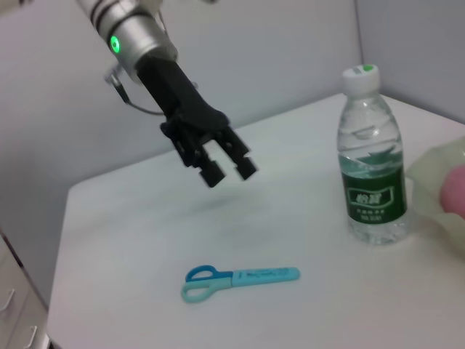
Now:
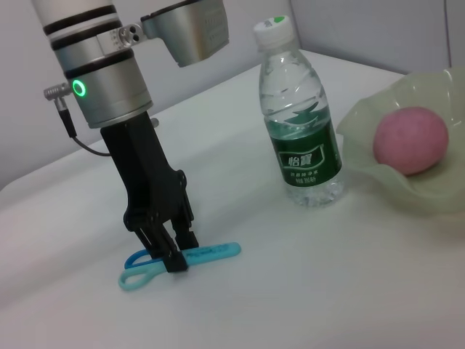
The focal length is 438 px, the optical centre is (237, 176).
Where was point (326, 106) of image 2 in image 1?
[400, 151]
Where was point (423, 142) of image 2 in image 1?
out of view
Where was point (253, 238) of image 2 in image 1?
[313, 266]
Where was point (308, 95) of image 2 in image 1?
[384, 139]
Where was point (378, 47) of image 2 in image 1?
[447, 97]
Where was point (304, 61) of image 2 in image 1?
[386, 107]
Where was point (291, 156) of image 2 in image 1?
[360, 193]
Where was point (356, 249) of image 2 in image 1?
[416, 292]
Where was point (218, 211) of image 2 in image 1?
[278, 235]
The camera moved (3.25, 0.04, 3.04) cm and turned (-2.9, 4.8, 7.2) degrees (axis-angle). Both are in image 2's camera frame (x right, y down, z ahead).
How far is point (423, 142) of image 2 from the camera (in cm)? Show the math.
Match in image 1: out of view, so can't triangulate
Depth by eye ~ 39.0 cm
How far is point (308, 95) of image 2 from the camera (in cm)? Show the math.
Match in image 1: (384, 139)
Lens distortion: small
Corrected for the turn = (384, 139) rotated by (2.9, -4.8, -7.2) degrees = (338, 102)
Parallax in x = 338 - 308 = 30 px
Pixels from centre = 338 - 237 = 101 px
Depth = (focal length * move right - pixels from centre * move ahead) / parallax = (438 * 3.25 - 101 * 3.04) / 30 = (1423.5 - 307.04) / 30 = 1116.46 / 30 = 37.2 cm
